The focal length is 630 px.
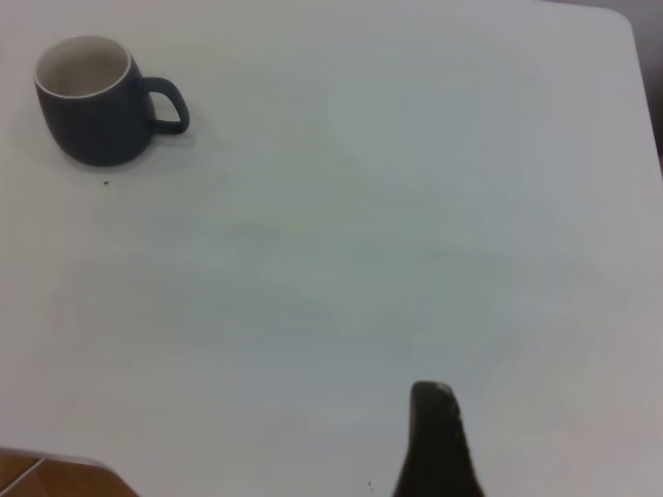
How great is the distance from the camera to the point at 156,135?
60.7 cm

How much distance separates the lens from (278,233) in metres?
0.553

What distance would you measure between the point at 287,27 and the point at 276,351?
379mm

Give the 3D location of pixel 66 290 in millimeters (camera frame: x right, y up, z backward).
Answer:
(-212, -30, -520)

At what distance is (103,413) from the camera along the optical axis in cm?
46.8

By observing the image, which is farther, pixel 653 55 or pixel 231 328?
pixel 653 55

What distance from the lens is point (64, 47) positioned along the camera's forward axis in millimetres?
538

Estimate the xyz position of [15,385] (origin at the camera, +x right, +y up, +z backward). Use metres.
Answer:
(-0.233, -0.099, -0.478)

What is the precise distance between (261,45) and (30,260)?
323 mm

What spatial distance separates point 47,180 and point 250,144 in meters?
0.187

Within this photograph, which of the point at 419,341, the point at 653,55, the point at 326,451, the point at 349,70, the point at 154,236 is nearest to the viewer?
the point at 326,451

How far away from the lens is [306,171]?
589mm

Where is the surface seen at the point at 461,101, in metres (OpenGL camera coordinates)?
(0.137, 0.153, -0.638)

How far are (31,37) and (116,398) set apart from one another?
0.424 meters

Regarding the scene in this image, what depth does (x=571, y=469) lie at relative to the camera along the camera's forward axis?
452mm

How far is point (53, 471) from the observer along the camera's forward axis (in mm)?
448

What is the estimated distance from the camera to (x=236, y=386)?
48.0 cm

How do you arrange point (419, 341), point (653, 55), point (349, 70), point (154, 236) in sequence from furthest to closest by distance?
point (653, 55)
point (349, 70)
point (154, 236)
point (419, 341)

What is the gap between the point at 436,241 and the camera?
0.551 m

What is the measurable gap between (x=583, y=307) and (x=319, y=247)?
223 millimetres

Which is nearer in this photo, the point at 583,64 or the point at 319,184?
the point at 319,184

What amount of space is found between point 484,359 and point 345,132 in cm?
25.7

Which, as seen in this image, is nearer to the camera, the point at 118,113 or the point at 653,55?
the point at 118,113
